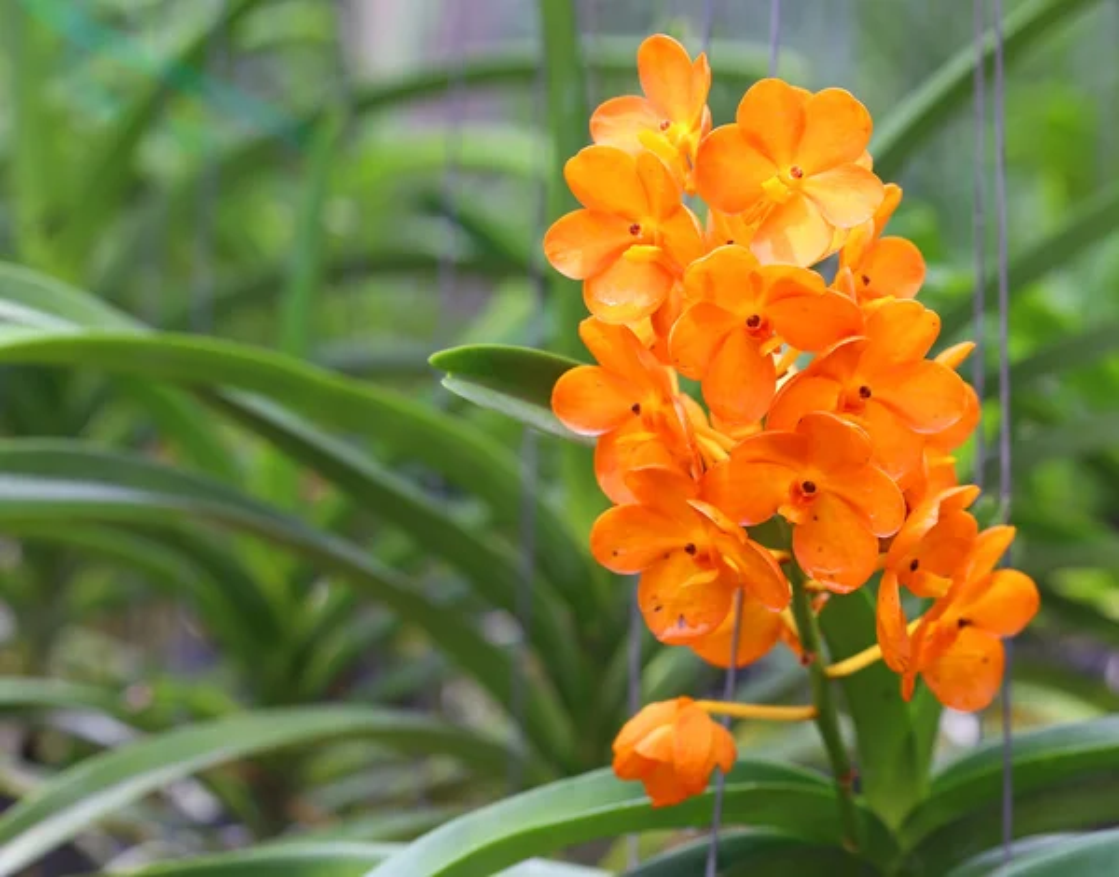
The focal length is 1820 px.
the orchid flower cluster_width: 10 cm.
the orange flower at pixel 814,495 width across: 4 cm.
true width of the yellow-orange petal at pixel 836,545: 2 cm.
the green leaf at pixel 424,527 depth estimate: 71 cm.
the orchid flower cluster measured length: 16 cm.
